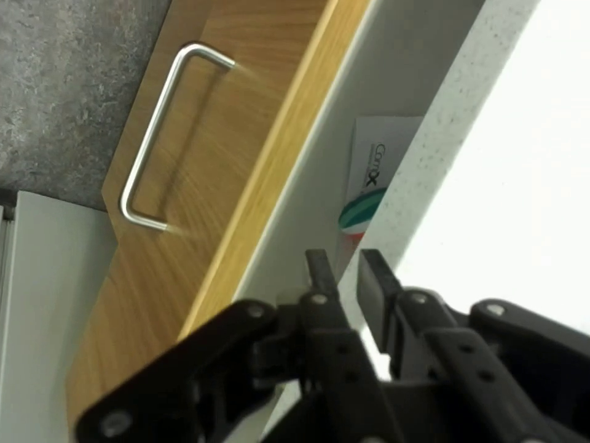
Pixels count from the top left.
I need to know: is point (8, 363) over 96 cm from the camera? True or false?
False
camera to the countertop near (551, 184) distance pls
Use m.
0.235 m
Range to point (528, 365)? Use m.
0.118 m
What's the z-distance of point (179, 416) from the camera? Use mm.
86 mm
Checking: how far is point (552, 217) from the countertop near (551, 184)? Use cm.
1.9 cm
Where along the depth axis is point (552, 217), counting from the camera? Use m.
0.244 m
